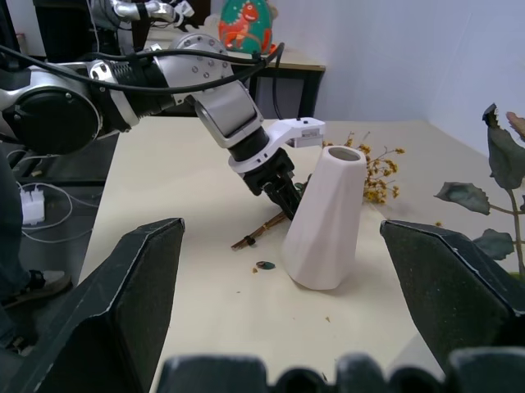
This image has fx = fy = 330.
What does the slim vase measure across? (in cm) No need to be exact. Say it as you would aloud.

Six centimetres

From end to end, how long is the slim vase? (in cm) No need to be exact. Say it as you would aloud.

Fifteen centimetres

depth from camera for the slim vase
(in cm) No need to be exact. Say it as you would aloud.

Thirty centimetres

